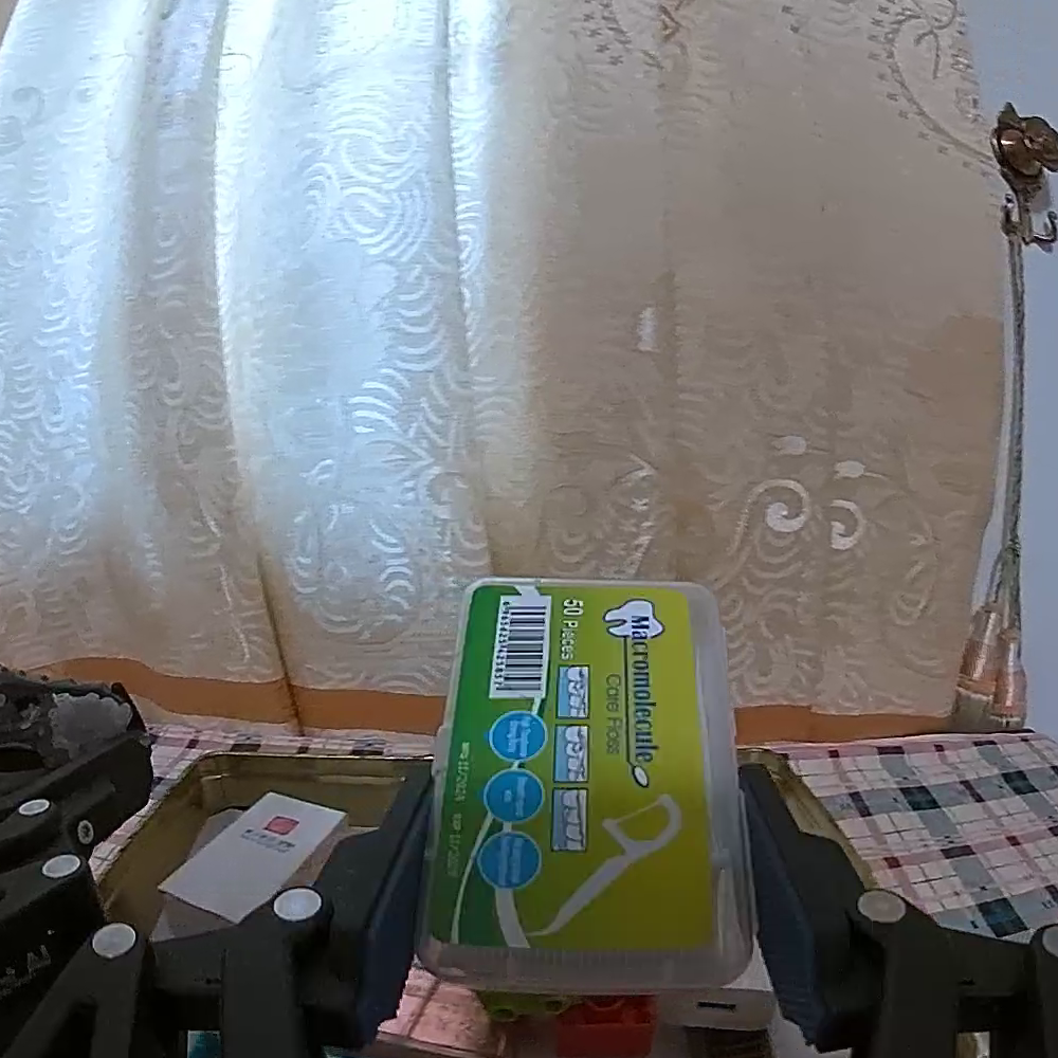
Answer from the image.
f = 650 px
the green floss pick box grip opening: 4.9cm
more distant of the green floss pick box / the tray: The tray
